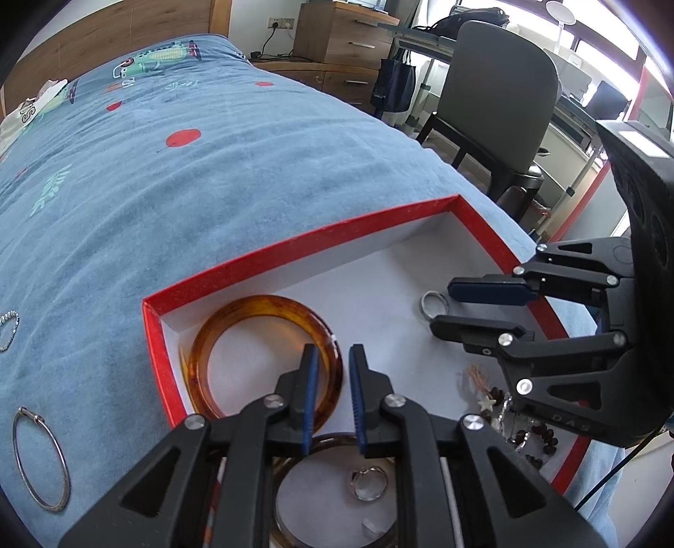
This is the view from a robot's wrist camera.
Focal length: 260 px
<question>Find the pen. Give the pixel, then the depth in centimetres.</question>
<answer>Not in view</answer>
<question>Find the red box. Give the pixel, then the depth in centimetres.</question>
<answer>x=294, y=244, 11.5 centimetres</answer>
<question>Give the depth of the chair at pixel x=501, y=100 relative to the camera.</question>
<answer>51.0 centimetres</answer>
